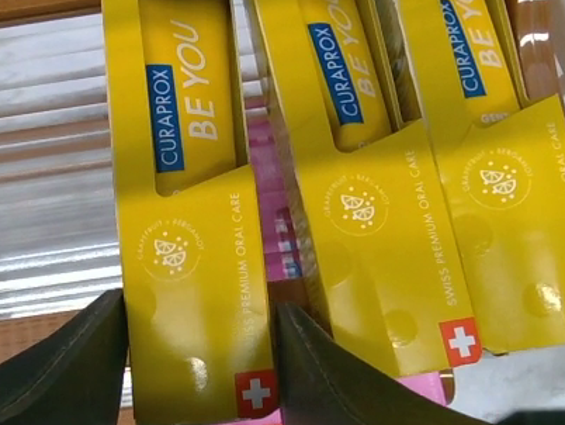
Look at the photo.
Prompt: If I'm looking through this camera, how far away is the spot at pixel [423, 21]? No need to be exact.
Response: 15 cm

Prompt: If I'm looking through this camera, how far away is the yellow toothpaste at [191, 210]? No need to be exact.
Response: 14 cm

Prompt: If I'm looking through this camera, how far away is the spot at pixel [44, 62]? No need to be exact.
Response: 35 cm

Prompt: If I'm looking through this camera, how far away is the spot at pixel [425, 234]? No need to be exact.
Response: 14 cm

